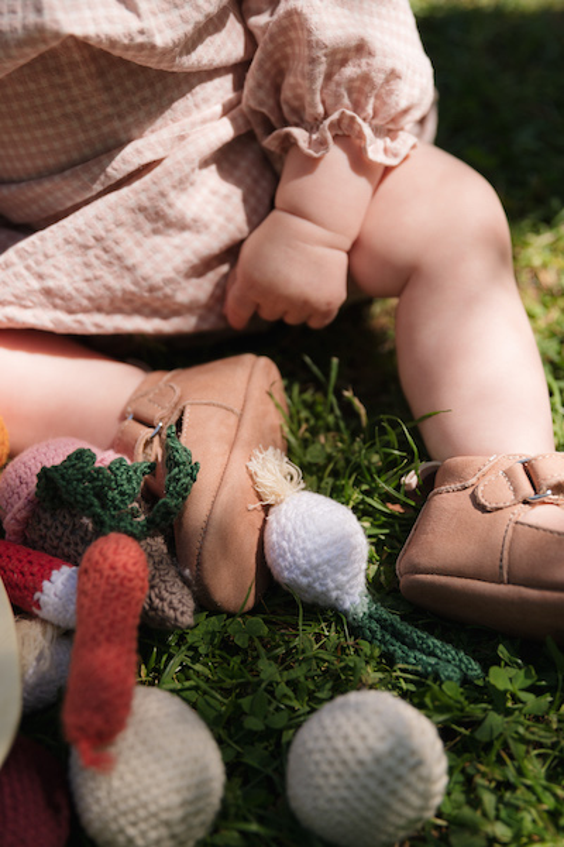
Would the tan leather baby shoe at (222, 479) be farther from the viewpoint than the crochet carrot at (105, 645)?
yes

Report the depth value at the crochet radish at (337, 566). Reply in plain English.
I'd estimate 461mm.

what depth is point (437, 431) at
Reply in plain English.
500mm from the camera.

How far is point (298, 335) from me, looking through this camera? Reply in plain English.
I'd estimate 627mm.

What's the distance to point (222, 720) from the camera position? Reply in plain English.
Close to 442mm.

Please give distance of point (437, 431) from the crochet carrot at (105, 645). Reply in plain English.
Around 186mm.

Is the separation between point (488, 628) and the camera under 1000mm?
yes

